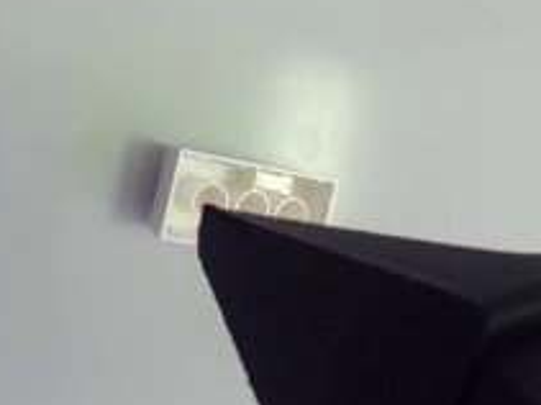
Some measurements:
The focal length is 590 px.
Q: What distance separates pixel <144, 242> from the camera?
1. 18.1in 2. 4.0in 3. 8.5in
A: 3.
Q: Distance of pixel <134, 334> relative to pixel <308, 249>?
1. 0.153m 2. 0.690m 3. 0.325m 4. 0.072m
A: 1.
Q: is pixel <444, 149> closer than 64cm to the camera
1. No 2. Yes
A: 2.
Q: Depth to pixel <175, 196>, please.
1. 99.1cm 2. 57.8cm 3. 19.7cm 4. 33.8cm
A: 3.
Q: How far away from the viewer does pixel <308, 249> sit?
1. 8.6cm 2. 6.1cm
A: 1.
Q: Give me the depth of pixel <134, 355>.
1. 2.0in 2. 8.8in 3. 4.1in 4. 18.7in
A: 2.
